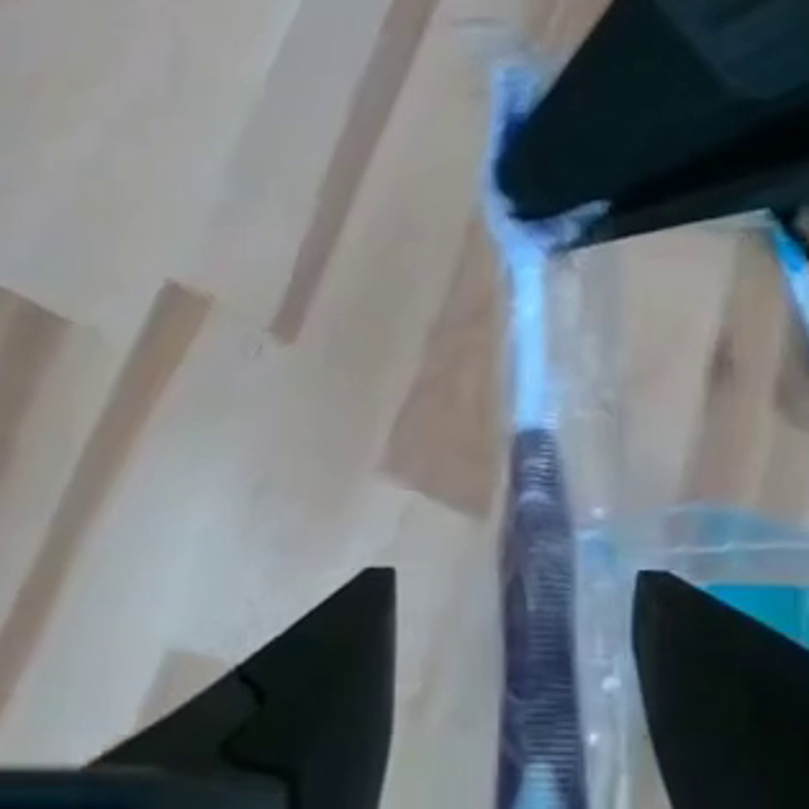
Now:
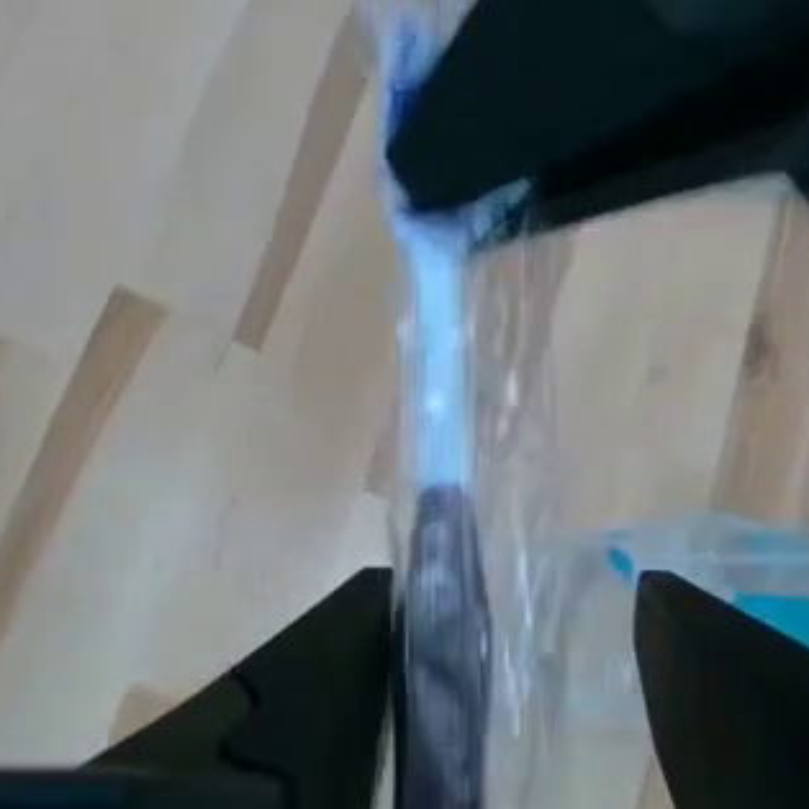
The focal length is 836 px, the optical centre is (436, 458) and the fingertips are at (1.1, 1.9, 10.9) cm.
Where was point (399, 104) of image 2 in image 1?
[510, 132]
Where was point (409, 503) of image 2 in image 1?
[504, 444]
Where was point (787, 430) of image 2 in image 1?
[748, 435]
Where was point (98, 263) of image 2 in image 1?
[153, 256]
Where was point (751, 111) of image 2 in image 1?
[761, 158]
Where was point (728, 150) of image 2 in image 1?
[747, 186]
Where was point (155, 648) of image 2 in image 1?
[192, 613]
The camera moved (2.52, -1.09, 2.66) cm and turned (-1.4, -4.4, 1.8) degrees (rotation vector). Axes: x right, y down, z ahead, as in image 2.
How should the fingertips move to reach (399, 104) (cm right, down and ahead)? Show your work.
Match in image 1: (510, 132)
Lens distortion: small
With the camera's turn undone = (510, 132) rotated by (1.4, 4.4, -1.8) degrees = (565, 102)
Disparity in x = 565 - 399 = 166 px
Pixels from centre = 565 - 436 = 129 px
Depth = (focal length * move right - pixels from centre * move ahead) / disparity = (836 * 2.52 - 129 * 2.66) / 166 = (2106.72 - 343.14) / 166 = 1763.58 / 166 = 10.6 cm
Right of the camera = (x - centre x) * depth / focal length = (399 - 436) * 10.6 / 836 = -0.5 cm
Down from the camera = (y - centre y) * depth / focal length = (104 - 458) * 10.6 / 836 = -4.5 cm
Offset = (right, down, depth) - fingertips = (-0.5, -4.5, 10.6) - (1.1, 1.9, 10.9) = (-1.6, -6.4, -0.3) cm
Between the fingers? no
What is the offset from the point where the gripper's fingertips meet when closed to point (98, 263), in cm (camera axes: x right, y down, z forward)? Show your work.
Match in image 1: (153, 256)
Lens distortion: small
With the camera's turn undone = (153, 256) rotated by (1.4, 4.4, -1.8) degrees = (215, 247)
Disparity in x = 215 - 98 = 117 px
Pixels from centre = 215 - 436 = -221 px
Depth = (focal length * move right - pixels from centre * move ahead) / disparity = (836 * 2.52 - (-221) * 2.66) / 117 = (2106.72 - (-587.86)) / 117 = 2694.58 / 117 = 23.0 cm
Right of the camera = (x - centre x) * depth / focal length = (98 - 436) * 23.0 / 836 = -9.3 cm
Down from the camera = (y - centre y) * depth / focal length = (263 - 458) * 23.0 / 836 = -5.4 cm
Offset = (right, down, depth) - fingertips = (-9.3, -5.4, 23.0) - (1.1, 1.9, 10.9) = (-10.4, -7.3, 12.1) cm
Between the fingers? no
